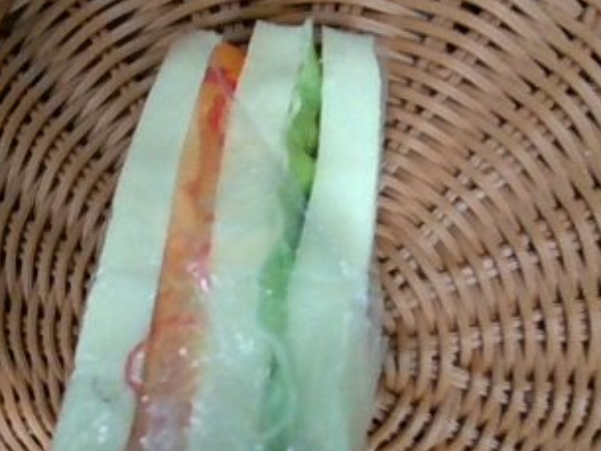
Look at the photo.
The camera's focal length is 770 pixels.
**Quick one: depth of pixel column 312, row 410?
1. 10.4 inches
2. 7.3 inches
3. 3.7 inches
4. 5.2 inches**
4

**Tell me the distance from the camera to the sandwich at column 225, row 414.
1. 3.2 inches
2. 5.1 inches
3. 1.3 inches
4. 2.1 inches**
2

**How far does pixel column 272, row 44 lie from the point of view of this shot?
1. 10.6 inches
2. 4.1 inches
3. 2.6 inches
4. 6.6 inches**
4

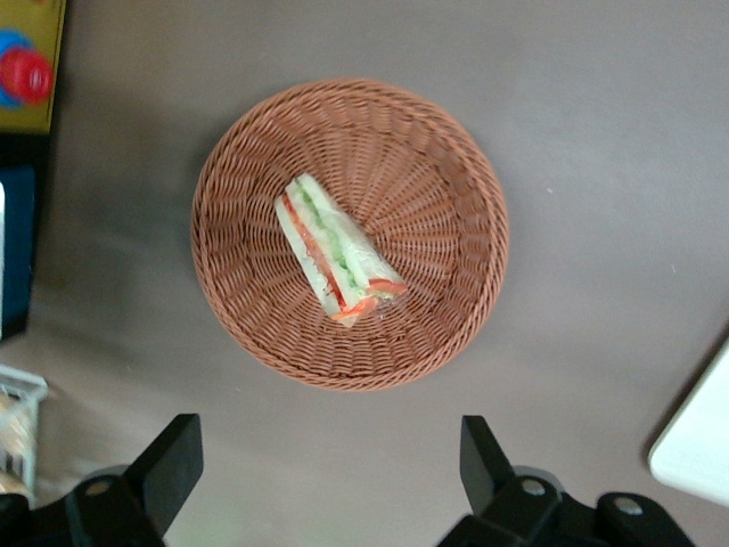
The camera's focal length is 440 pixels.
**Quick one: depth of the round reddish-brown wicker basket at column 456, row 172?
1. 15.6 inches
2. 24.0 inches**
1

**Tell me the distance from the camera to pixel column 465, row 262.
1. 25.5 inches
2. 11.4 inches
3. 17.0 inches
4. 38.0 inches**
3

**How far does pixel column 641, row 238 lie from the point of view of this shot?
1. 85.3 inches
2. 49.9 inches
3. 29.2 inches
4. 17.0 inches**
4

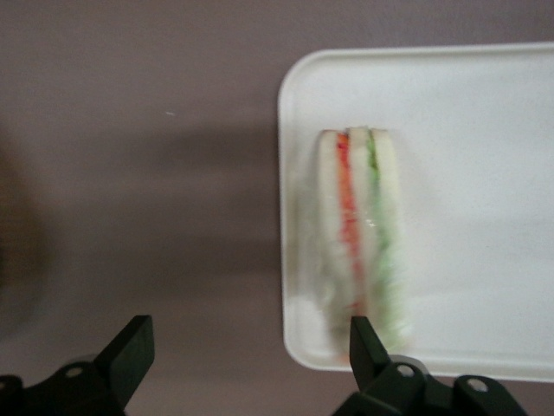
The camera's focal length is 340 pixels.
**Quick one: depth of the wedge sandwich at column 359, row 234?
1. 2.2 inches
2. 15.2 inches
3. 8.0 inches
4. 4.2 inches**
3

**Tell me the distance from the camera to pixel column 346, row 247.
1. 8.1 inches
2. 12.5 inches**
1

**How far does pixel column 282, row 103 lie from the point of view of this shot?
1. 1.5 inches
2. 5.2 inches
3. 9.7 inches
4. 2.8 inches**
3

